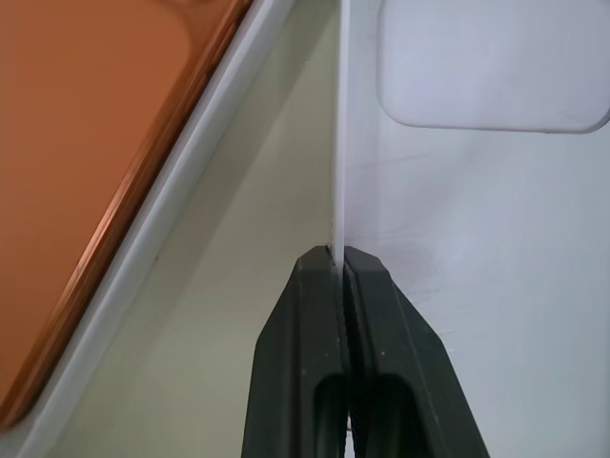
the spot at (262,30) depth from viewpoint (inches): 3.8
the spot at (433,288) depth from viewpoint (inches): 4.3
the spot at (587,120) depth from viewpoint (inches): 4.3
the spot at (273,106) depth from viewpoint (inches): 4.5
